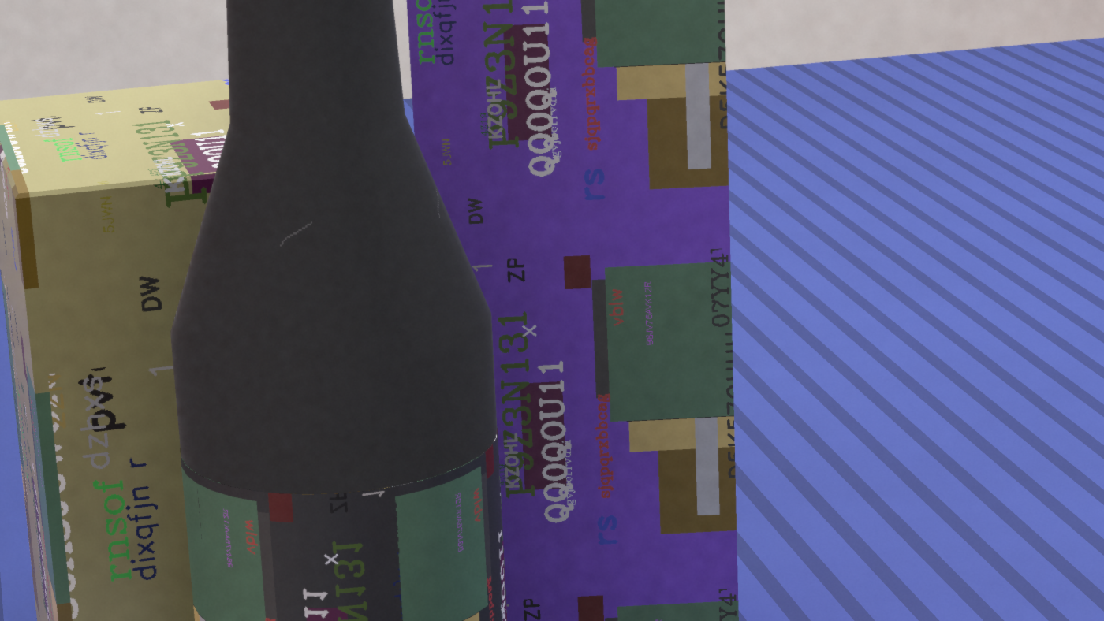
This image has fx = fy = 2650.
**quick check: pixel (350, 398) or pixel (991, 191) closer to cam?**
Pixel (350, 398).

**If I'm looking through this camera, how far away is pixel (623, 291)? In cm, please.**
54.0 cm.

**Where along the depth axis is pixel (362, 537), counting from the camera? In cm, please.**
47.7 cm.

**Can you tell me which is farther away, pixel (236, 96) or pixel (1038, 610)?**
Pixel (1038, 610).

